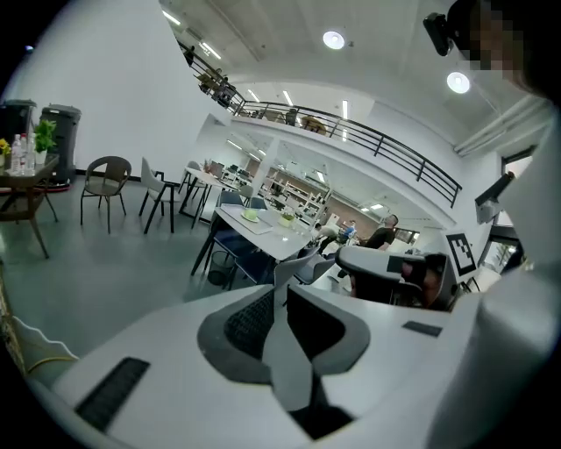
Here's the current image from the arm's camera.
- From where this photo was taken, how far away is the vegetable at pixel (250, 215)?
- 38.8 inches
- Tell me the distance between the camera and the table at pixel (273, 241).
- 34.3 inches
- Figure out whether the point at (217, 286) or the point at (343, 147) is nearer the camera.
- the point at (217, 286)
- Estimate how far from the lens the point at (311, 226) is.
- 137.0 inches
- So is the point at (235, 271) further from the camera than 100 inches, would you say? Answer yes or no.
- no
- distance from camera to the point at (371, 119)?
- 99.9 inches
